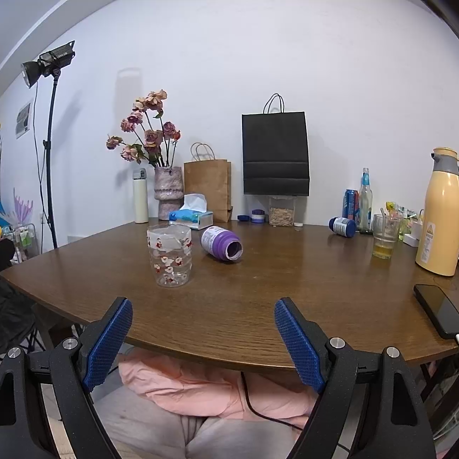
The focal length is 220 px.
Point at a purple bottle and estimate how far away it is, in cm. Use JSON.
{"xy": [221, 243], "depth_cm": 42.8}
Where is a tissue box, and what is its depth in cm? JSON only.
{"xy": [198, 220], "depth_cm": 73.6}
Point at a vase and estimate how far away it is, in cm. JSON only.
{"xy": [168, 179], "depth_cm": 89.0}
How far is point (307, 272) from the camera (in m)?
0.379
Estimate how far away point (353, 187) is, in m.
0.748
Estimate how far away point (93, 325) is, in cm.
8.2
